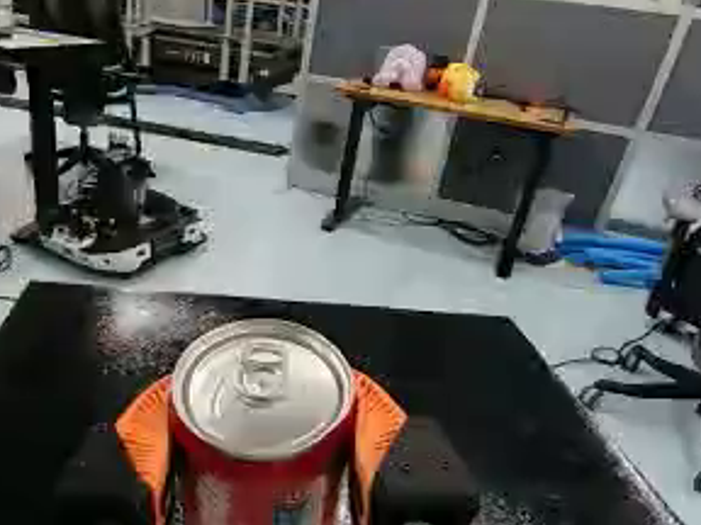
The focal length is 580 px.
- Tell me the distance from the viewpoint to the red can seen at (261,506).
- Approx. 16.6 centimetres.
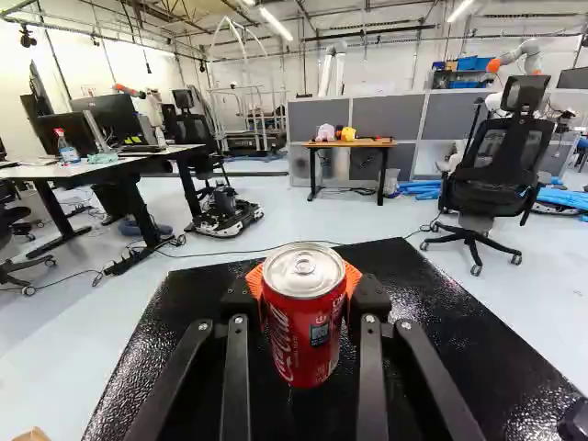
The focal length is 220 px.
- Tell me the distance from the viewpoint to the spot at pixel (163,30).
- Approx. 607.9 centimetres.
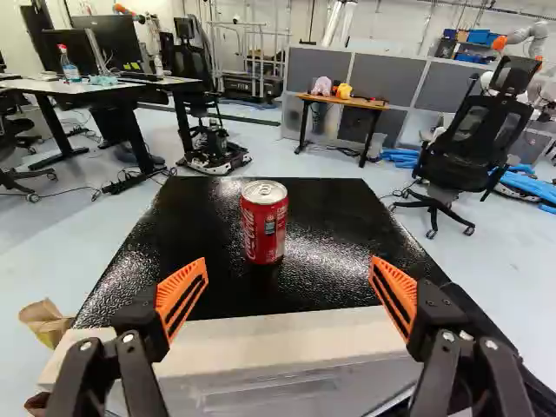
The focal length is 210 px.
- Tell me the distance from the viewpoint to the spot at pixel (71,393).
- Approx. 7.9 centimetres.
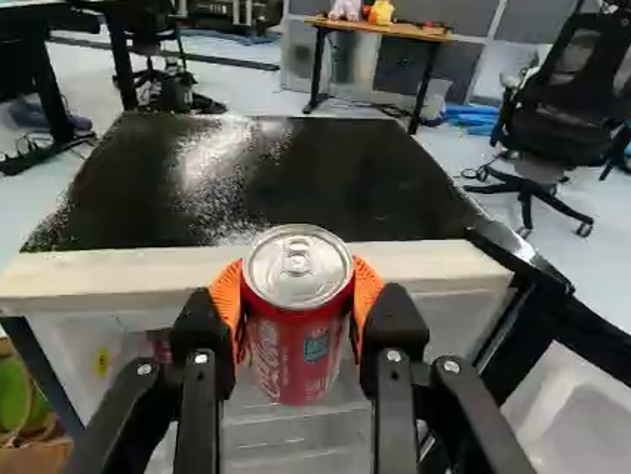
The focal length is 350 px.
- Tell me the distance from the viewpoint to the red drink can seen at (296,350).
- Approx. 18.5 centimetres.
